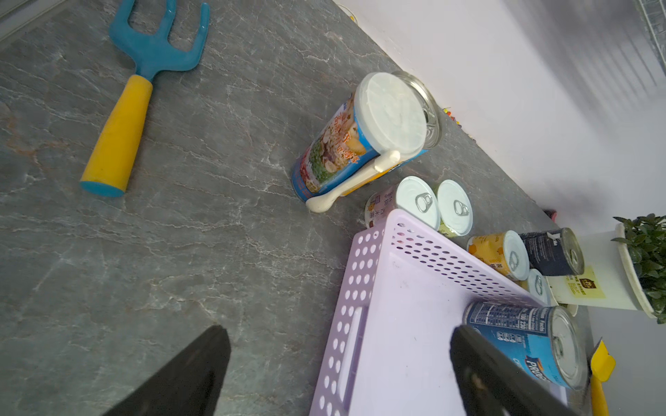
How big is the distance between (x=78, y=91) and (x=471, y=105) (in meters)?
0.609

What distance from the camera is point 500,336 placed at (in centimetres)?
31.1

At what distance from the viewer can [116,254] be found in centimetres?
18.3

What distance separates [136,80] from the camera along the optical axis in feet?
0.672

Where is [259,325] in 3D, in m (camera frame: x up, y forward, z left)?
(-0.107, 0.222, 0.072)

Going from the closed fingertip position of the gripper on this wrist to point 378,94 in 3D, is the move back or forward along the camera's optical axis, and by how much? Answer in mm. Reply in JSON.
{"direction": "forward", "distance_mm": 72}

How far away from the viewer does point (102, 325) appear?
170 mm

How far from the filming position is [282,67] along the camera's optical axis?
0.310m

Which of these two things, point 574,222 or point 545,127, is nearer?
point 545,127

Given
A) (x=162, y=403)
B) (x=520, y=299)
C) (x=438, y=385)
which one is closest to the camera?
(x=162, y=403)

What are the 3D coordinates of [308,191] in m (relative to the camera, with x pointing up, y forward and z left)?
(0.013, 0.255, 0.030)

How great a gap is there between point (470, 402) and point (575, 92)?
594 mm

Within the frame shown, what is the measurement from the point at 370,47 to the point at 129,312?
0.474 meters

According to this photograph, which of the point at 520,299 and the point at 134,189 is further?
the point at 520,299

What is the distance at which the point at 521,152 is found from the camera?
22.02 inches

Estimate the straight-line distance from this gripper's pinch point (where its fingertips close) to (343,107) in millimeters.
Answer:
153

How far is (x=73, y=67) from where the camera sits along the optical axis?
0.199 metres

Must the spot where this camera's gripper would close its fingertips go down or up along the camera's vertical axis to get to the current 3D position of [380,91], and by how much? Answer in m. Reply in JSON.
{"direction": "up", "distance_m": 0.127}

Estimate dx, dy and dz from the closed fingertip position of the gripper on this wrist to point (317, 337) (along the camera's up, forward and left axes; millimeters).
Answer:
(-80, 151, 20)

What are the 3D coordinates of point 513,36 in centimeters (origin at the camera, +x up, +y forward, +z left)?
(26.8, 39.7, -30.2)

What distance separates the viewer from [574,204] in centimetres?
63.1

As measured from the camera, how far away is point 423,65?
47.0cm

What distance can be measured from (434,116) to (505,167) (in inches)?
18.46

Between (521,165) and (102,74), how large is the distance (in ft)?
2.533

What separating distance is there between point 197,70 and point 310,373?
320 millimetres

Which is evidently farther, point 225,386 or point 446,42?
point 446,42

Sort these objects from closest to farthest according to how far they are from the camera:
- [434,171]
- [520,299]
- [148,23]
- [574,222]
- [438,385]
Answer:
[148,23]
[438,385]
[520,299]
[434,171]
[574,222]
